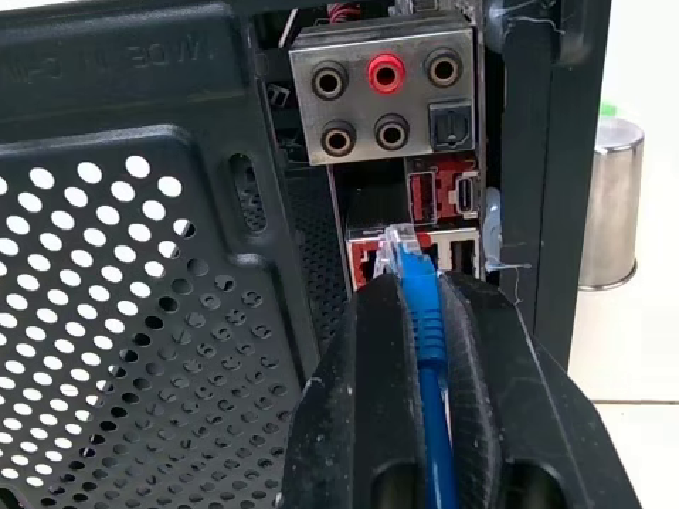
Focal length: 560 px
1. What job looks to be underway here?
Plugging in or unplugging a network cable
2. the depth at point (143, 115)? Answer in meters.
Approx. 0.115 metres.
3. What's the length of the vector from point (346, 124) to the port at (370, 255)? Answer in meters.
Approx. 0.035 metres.
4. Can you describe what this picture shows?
A black gripper holds a blue cable with a clear plastic connector up to the ports on the back of a dark computer case.
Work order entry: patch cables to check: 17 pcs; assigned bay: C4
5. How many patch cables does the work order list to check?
17 pcs
